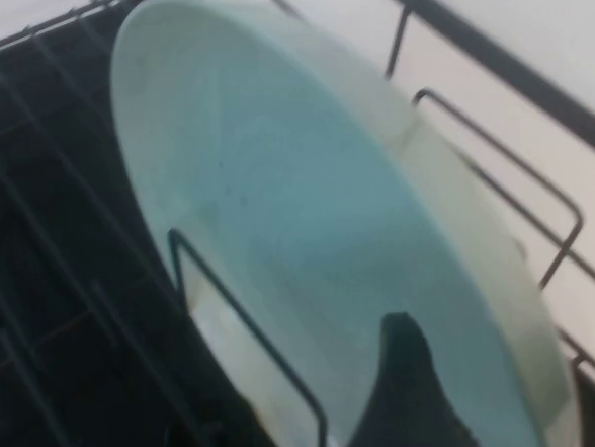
pixel (50, 193) observed depth - 333 millimeters
d(pixel (264, 398), pixel (188, 129)) - 122 millimeters
sensor-to-pixel (126, 223) distance - 321 millimeters
Euclidean pixel (126, 223)–pixel (403, 322) - 240 millimeters
pixel (188, 129) camera distance - 206 millimeters
depth of pixel (403, 322) - 107 millimeters
depth to pixel (257, 398) - 263 millimeters
pixel (283, 408) depth - 253 millimeters
